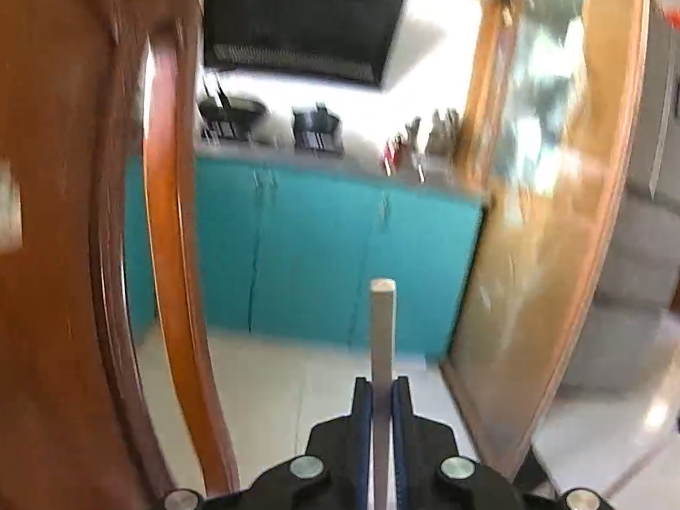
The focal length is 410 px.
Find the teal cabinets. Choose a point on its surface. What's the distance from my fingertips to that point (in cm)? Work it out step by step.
Where the fingertips would meet: at (378, 395), depth ≈ 13.1 cm
Teal cabinets: at (316, 253), depth ≈ 151.4 cm
Forward = object depth − fingertip depth = 151.4 − 13.1 = 138.3 cm
Right of the fingertips ≈ -23.5 cm
Down from the fingertips ≈ -17.2 cm
Distance = √(forward² + right² + down²) = √(138.3² + (-23.5)² + (-17.2)²) = 141.3 cm
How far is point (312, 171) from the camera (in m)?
1.41
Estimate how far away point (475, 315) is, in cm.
156.5
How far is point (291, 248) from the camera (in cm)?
149.4
